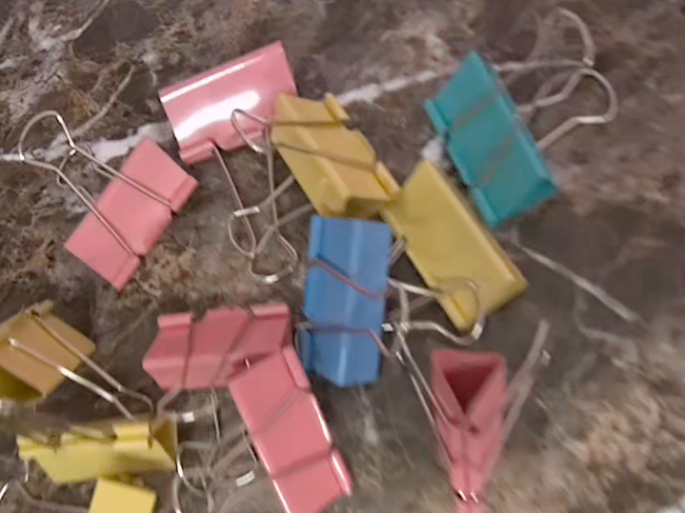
Is it the upended pink clip near <151, 186> or the blue clip near <349, 245> that's farther from the camera?
(A) the upended pink clip (B) the blue clip
A

I'm curious how long the pink binder clip near <272, 395> is.
(A) 3 centimeters (B) 2 centimeters (C) 5 centimeters
C

Find the distance between the pink binder clip near <272, 395> and the camera.
(A) 45 centimeters (B) 10 centimeters (C) 21 centimeters (D) 5 centimeters
C

The blue clip near <349, 245> is how far from the pink binder clip near <272, 395>?
(A) 5 centimeters (B) 11 centimeters
A

How wide is the blue clip near <349, 245>, for grasping purposes in centimeters? A rough figure will do.
3 centimeters.

I'd like the real length of the upended pink clip near <151, 186>, please. Report lengths in centimeters. A rough figure will do.
5 centimeters.

